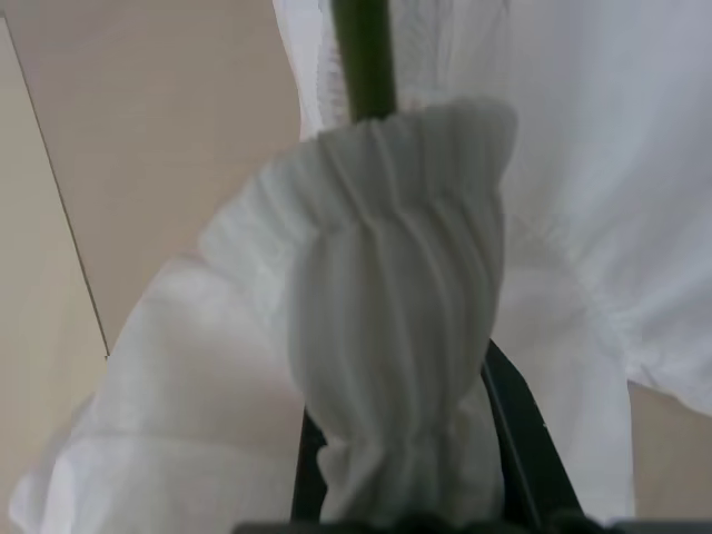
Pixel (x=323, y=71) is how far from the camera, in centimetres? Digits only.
7.6
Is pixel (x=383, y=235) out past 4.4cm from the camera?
Yes.
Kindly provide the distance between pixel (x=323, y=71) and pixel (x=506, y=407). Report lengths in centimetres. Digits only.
6.3
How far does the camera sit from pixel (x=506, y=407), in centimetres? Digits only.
6.5
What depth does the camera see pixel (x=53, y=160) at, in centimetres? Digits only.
20.5
